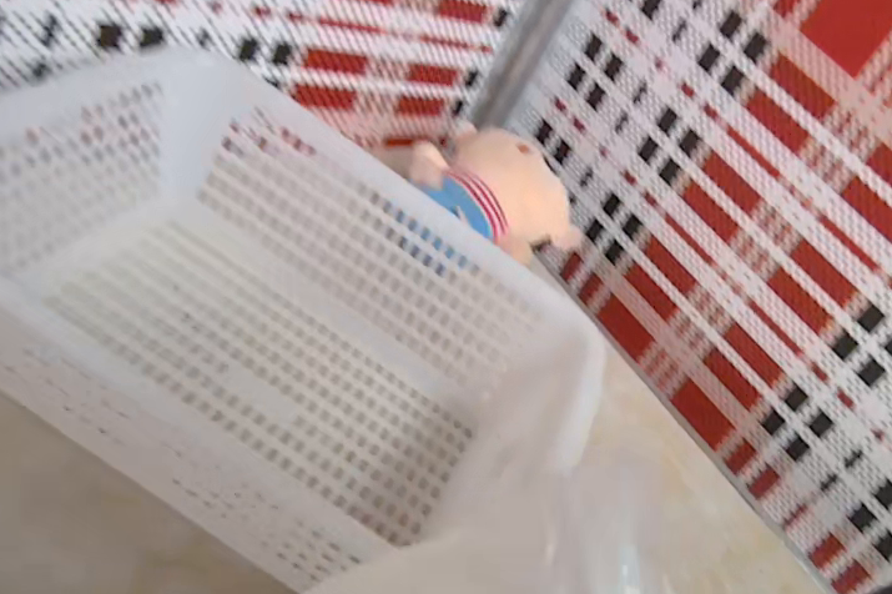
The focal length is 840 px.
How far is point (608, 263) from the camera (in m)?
0.88
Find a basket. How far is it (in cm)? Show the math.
Location: (195, 277)
Edges: (115, 466), (342, 136)
Size in the image = √((342 − 115)² + (466 − 136)²) = 401 px
Physical size ≈ 25.3 cm
Distance = focal length × physical size ÷ size in the image = 840 × 25.3 ÷ 401 = 53.0 cm
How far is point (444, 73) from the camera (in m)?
0.85
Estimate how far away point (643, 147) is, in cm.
83.7
